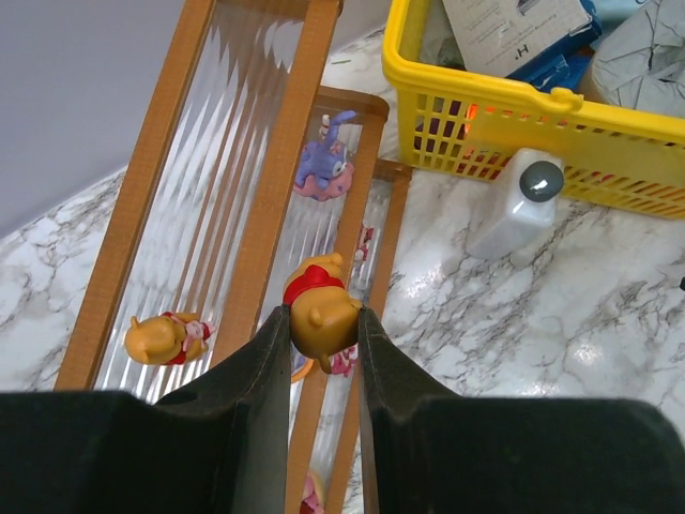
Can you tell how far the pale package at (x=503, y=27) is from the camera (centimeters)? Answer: 41.2
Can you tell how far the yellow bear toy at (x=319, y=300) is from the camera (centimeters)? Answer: 13.9
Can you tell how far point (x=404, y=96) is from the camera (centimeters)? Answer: 38.6
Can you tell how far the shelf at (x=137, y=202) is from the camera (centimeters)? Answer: 25.8
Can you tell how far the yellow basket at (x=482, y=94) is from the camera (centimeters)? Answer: 32.9
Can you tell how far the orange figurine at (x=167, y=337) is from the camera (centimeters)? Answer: 20.5
